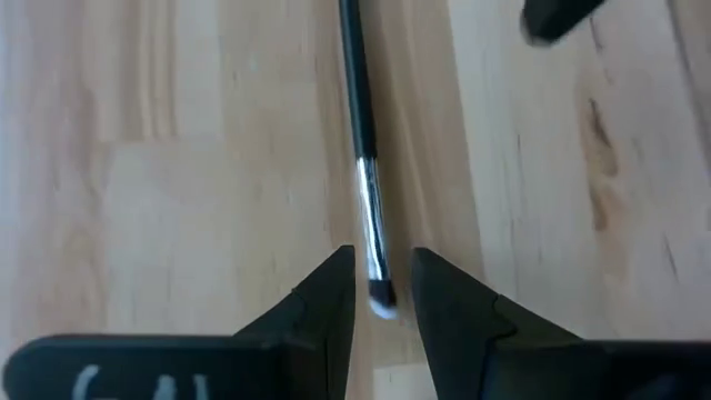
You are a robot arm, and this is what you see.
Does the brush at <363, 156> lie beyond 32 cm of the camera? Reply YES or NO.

NO.

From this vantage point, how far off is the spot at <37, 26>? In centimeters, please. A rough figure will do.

Close to 13 cm.

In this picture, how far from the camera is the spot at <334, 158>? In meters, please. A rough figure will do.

0.13 m from the camera.

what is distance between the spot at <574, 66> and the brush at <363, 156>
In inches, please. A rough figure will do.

About 4 in apart.

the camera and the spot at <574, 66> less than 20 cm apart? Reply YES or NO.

YES.

